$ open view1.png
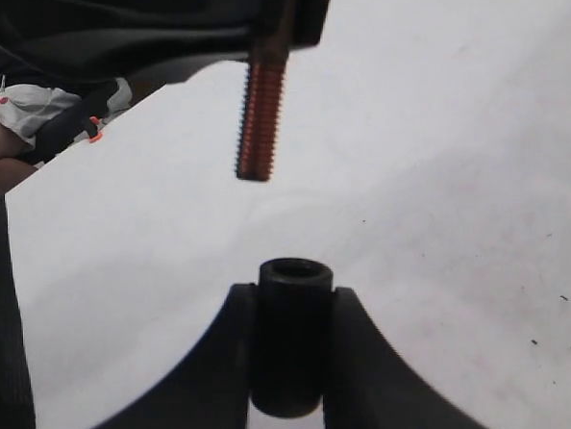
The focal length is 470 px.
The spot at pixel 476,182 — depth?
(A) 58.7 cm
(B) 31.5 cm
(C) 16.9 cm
B
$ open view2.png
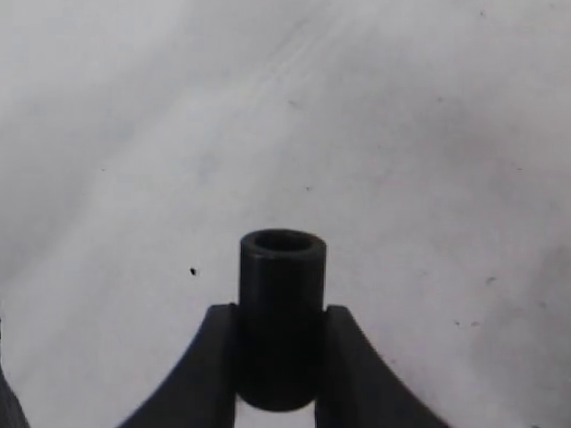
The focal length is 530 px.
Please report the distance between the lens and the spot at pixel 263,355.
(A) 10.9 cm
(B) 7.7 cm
A
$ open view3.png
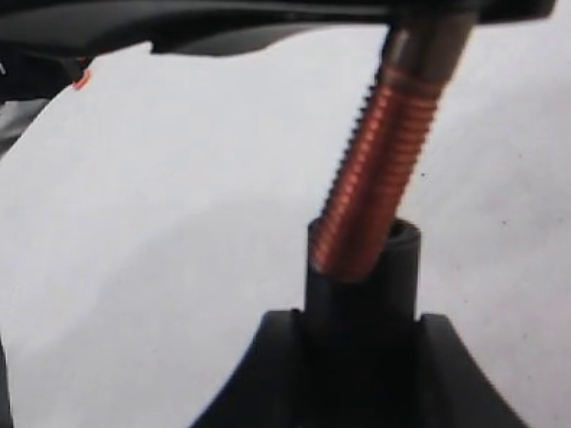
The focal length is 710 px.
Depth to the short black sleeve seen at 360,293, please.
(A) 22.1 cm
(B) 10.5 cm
B
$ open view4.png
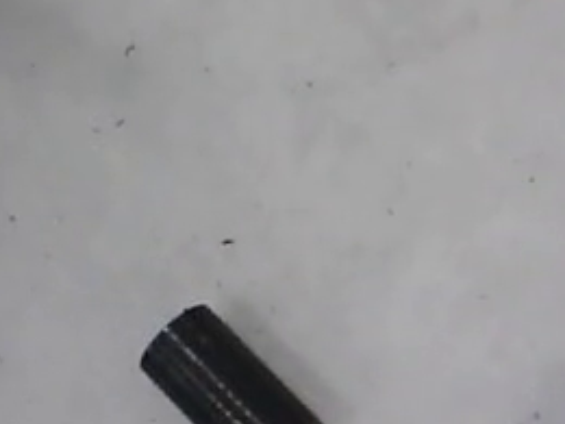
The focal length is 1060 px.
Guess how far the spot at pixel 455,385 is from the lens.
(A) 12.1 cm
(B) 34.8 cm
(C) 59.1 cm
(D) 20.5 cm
D
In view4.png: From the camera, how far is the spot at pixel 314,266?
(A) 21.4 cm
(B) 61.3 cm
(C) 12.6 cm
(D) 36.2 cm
A
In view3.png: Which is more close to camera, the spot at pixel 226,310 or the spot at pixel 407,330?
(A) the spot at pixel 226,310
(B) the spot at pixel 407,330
B
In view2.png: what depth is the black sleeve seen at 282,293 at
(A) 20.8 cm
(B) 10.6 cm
B
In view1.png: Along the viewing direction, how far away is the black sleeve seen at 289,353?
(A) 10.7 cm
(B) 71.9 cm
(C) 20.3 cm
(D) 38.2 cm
A
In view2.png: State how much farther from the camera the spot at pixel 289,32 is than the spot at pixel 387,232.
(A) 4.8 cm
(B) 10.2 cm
A
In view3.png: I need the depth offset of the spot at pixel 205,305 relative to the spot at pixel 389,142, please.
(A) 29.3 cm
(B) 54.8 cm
A
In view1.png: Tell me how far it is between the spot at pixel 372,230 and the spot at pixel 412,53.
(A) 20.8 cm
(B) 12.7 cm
A
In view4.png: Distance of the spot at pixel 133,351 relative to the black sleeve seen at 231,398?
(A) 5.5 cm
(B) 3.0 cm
B
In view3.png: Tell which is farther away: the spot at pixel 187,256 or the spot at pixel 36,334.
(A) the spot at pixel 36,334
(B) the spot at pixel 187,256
A
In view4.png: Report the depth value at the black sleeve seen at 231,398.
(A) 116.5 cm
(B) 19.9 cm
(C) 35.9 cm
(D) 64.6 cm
B
